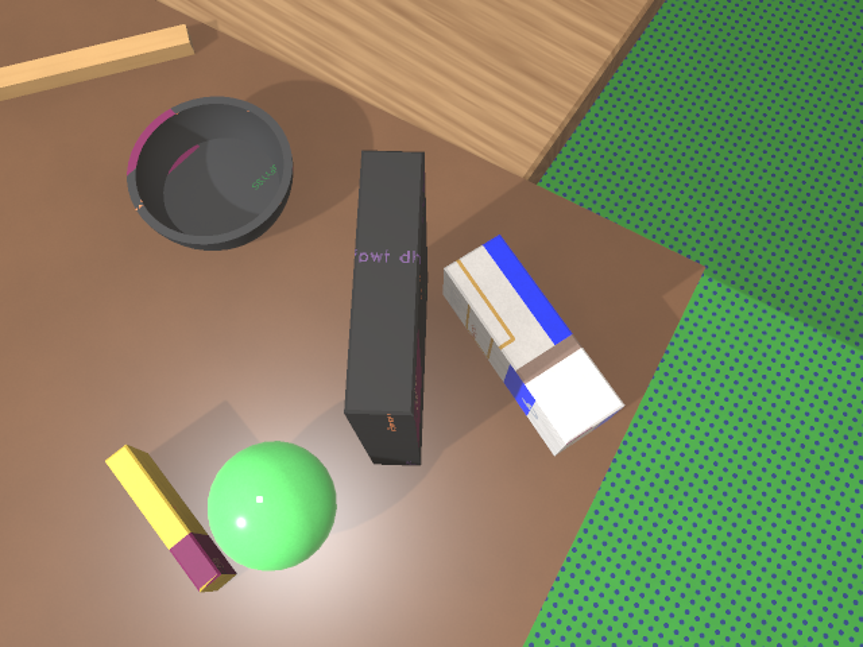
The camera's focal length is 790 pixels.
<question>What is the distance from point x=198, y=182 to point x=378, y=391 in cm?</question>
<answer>16 cm</answer>
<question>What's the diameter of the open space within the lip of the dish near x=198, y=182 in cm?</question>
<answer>6 cm</answer>
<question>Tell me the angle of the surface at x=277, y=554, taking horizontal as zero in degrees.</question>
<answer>55°</answer>
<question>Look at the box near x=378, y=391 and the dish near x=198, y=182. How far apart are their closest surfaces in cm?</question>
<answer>4 cm</answer>
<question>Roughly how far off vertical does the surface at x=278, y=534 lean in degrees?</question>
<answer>55°</answer>
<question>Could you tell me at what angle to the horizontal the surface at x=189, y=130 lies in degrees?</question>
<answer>72°</answer>
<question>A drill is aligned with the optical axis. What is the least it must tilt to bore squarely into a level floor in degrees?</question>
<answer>17°</answer>
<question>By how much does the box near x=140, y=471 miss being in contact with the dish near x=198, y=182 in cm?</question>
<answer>8 cm</answer>
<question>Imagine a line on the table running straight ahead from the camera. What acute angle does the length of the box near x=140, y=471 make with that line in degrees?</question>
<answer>39°</answer>
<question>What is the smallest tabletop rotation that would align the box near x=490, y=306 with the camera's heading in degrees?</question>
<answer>32°</answer>
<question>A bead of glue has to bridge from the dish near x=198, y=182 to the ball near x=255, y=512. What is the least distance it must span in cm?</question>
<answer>8 cm</answer>
